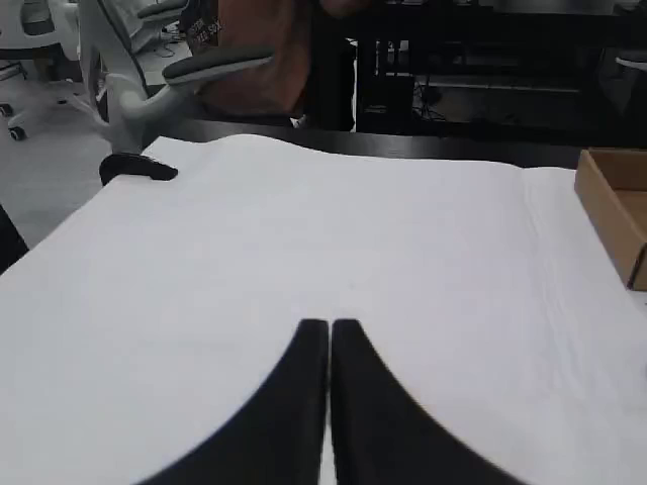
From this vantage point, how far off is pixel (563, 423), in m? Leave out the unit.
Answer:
0.279
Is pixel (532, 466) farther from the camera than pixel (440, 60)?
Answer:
nope
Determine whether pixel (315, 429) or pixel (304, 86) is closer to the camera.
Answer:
pixel (315, 429)
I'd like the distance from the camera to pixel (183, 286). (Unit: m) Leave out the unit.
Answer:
0.377
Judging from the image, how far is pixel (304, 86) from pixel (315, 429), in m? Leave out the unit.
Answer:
1.419
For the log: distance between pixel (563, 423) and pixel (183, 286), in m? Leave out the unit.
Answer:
0.265
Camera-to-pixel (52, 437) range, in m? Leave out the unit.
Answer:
0.276
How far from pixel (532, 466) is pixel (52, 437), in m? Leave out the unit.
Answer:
0.257
